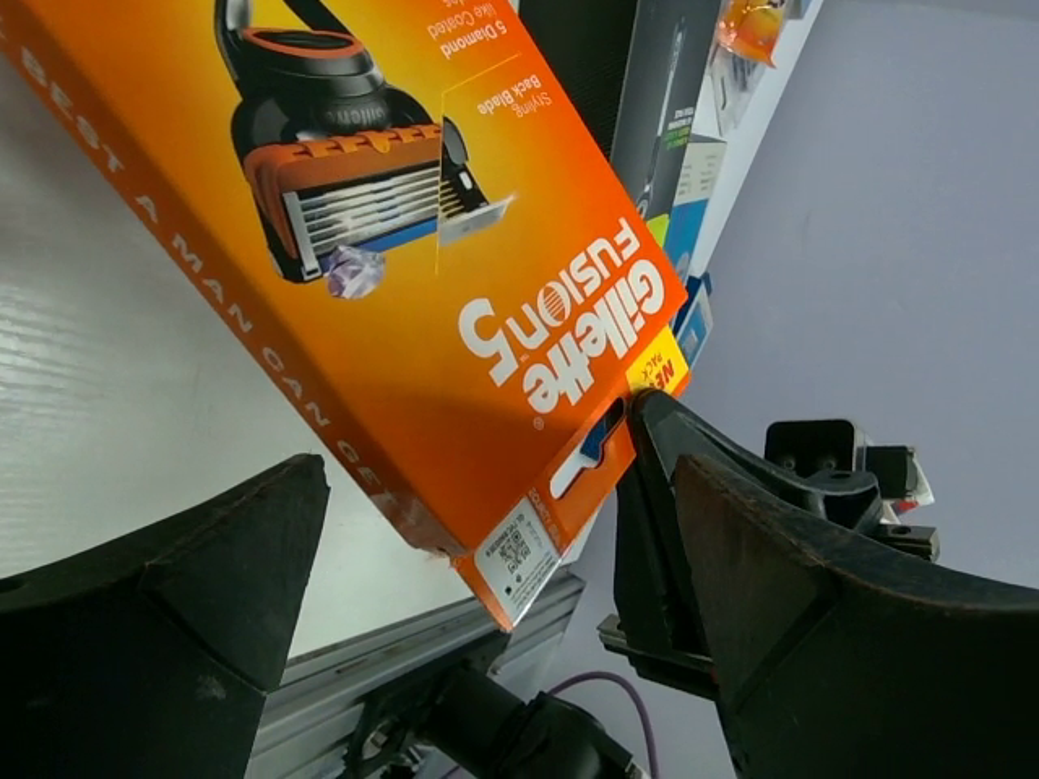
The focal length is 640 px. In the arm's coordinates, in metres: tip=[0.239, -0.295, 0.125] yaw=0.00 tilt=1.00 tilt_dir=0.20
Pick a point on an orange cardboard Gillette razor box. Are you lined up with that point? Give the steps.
Orange cardboard Gillette razor box: at (374, 177)
Spot straight below the gripper: (499, 467)
Error right in the image ~ 0.002 m
Error up in the image ~ 0.063 m
Image right, in the arm's axes = (cos(yaw), sin(yaw)) = (cos(0.00), sin(0.00)) = (1.000, 0.000)
Image up, in the arm's axes = (-sin(yaw), cos(yaw)) = (0.000, 1.000)
Move = error right * image right + error up * image up = 0.002 * (1.000, 0.000) + 0.063 * (0.000, 1.000) = (0.002, 0.063) m
Target = tip + move = (0.239, -0.295) + (0.002, 0.063) = (0.241, -0.232) m
Length of the move = sqrt(0.002**2 + 0.063**2) = 0.063 m
Lined up (within 0.02 m)? 0.063 >= 0.02, so no
